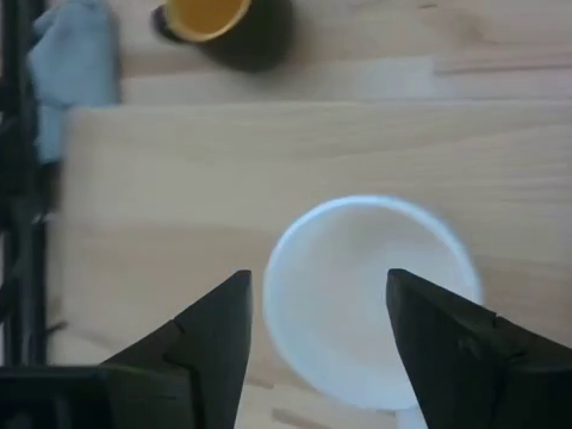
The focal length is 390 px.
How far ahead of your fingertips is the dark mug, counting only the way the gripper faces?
264 mm.
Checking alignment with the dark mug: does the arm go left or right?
Left.
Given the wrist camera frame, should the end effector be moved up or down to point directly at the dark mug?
Up.
